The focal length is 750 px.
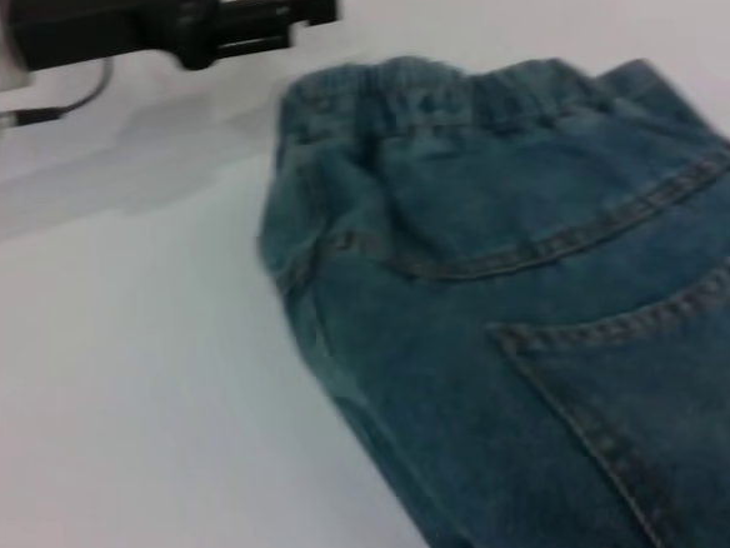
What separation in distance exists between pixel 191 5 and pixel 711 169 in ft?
0.788

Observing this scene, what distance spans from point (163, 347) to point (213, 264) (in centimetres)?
4.8

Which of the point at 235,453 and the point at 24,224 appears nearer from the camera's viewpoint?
the point at 235,453

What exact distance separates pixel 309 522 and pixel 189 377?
0.286 feet

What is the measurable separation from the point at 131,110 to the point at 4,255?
0.121 metres

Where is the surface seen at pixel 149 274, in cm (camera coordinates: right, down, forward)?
(-10.2, 0.0, 36.1)

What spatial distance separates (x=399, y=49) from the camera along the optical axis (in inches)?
17.40

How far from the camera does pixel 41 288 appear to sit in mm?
372

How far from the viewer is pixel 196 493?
0.904ft

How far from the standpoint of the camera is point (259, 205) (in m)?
0.377

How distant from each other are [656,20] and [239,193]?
0.237 metres

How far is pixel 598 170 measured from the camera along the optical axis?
337 mm

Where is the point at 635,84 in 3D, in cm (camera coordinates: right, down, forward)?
(13.2, -9.2, 37.3)

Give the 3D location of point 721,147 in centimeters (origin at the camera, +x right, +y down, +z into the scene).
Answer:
(15.7, -5.6, 33.6)

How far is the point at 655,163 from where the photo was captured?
0.336 m

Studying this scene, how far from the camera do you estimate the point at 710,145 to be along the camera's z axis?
13.31 inches

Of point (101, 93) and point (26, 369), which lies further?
point (101, 93)

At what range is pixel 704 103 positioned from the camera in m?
0.354

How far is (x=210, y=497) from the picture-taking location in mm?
273

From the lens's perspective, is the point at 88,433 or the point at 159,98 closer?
the point at 88,433
